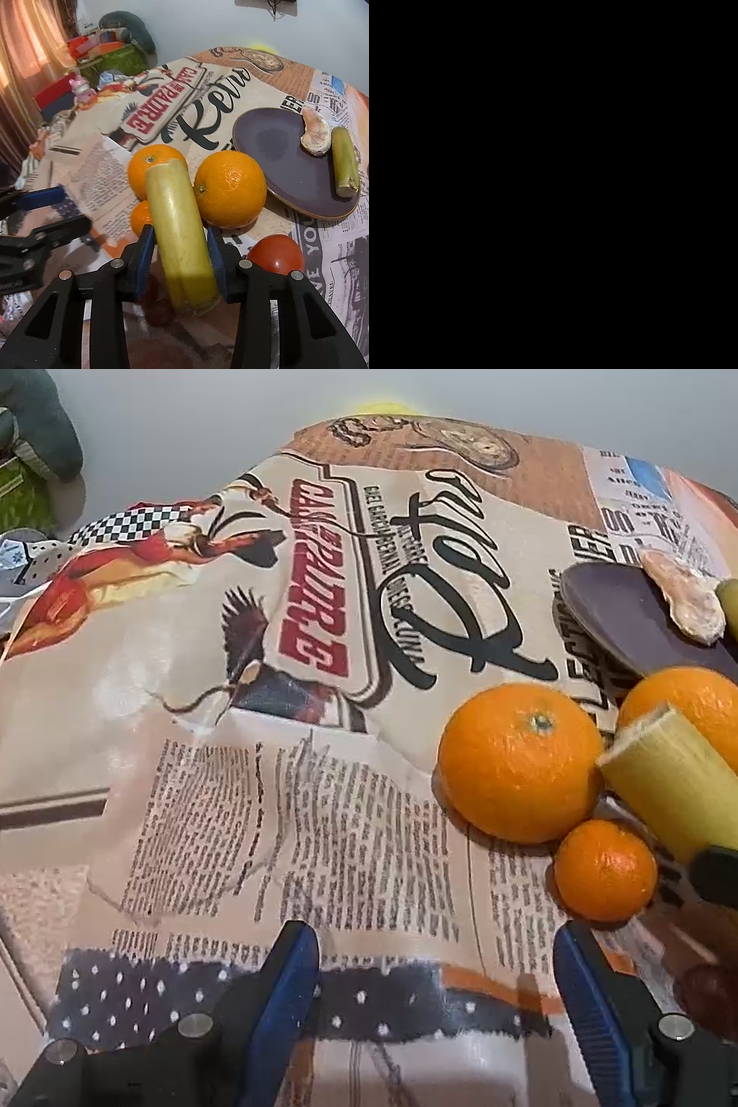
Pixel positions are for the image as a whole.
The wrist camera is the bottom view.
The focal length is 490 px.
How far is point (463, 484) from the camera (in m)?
0.360
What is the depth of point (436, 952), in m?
0.132
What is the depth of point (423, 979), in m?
0.127
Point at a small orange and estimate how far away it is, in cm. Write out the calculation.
Pixel: (605, 870)
Opposite edges: (569, 913), (638, 836)
Span in pixels = √((638 - 569)² + (913 - 836)²) = 103 px
True span ≈ 3.5 cm
Depth = focal length × true span / span in pixels = 490 × 3.5 / 103 = 16.7 cm
